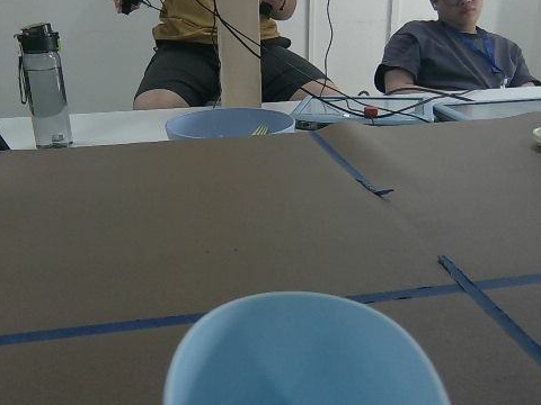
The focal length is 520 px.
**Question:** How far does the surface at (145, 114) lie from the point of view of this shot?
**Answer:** Depth: 126.9 cm.

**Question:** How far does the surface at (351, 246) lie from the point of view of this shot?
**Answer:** Depth: 40.1 cm.

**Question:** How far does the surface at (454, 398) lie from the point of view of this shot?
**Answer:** Depth: 25.8 cm.

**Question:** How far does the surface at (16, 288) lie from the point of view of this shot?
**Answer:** Depth: 35.2 cm.

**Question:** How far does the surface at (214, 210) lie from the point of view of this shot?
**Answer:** Depth: 46.7 cm.

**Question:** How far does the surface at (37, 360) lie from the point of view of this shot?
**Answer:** Depth: 28.5 cm.

